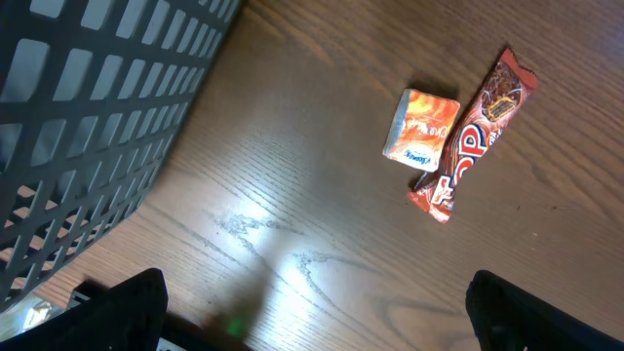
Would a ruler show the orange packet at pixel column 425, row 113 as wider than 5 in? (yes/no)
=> No
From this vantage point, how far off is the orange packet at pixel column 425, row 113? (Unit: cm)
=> 30.8 cm
